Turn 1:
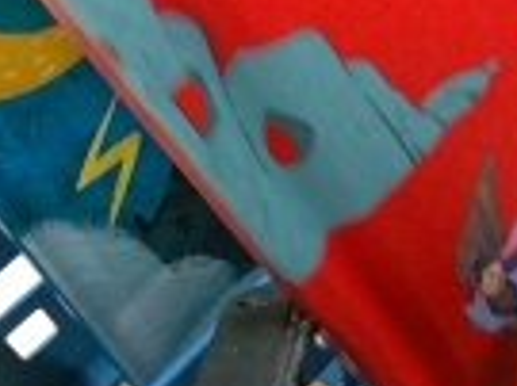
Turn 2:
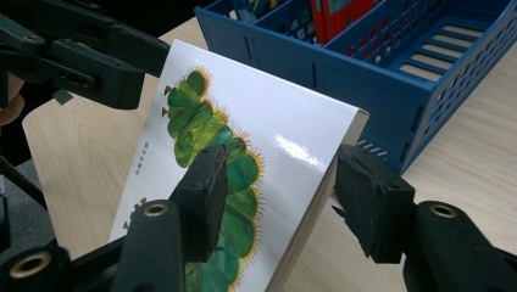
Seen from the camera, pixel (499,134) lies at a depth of 22 cm.
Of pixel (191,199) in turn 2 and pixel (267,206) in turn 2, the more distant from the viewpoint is pixel (267,206) in turn 2.
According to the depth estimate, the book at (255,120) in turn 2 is 11 cm from the camera.
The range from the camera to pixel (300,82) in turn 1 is 8 cm.
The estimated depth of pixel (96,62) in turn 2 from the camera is 12 cm.
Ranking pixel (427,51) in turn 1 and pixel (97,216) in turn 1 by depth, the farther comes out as pixel (97,216) in turn 1.
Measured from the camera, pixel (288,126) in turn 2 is 10 cm away.
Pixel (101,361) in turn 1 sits 24 cm from the camera.
